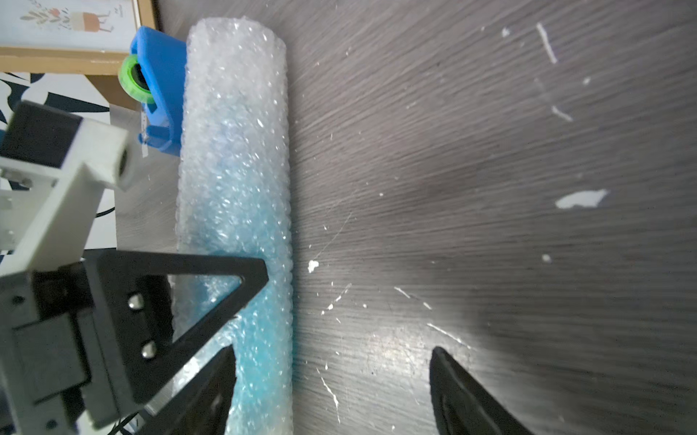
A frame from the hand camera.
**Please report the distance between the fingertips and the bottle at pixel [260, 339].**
Roughly 0.08 meters.

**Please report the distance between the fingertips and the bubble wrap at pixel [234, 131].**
Roughly 0.14 meters.

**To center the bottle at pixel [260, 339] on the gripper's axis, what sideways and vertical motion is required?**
Left 0.05 meters, down 0.04 meters.

